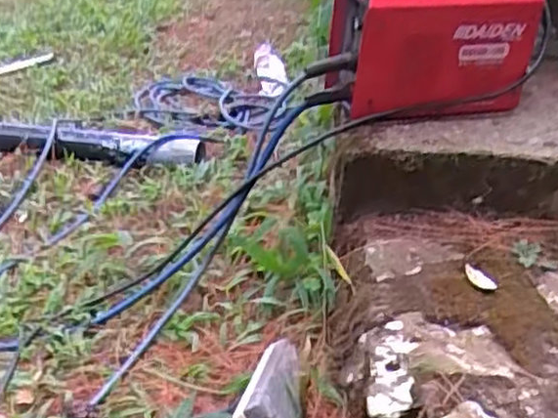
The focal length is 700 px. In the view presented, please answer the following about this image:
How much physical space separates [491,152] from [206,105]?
1119 mm

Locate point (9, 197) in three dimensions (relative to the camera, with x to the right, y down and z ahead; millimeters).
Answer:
(-581, -25, 1476)

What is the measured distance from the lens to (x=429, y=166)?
0.97 metres

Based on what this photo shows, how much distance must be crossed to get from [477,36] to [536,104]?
0.20m

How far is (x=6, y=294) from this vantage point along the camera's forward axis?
1160 mm

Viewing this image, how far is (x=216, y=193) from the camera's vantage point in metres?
1.41

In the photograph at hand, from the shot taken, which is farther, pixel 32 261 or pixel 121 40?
pixel 121 40

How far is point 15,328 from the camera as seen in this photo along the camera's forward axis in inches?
42.24

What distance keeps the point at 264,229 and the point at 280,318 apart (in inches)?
8.15

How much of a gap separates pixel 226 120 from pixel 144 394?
3.214 ft

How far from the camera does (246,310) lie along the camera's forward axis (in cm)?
107.4

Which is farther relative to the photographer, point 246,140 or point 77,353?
point 246,140

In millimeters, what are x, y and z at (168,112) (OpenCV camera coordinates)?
(-311, -270, 1971)

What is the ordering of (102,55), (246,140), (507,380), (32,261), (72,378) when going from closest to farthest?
(507,380) < (72,378) < (32,261) < (246,140) < (102,55)

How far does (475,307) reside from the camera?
819mm

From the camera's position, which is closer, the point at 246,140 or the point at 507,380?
the point at 507,380

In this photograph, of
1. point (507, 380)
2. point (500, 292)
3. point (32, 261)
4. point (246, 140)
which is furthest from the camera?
point (246, 140)

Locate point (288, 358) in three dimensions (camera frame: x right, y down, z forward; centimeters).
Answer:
(1.2, 19.0, 88.3)

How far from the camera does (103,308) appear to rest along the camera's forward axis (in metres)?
1.10

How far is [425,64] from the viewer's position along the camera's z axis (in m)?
1.02

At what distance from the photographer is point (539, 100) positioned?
1164 mm

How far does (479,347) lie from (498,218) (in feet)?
0.89

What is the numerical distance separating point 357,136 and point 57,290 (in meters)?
0.56
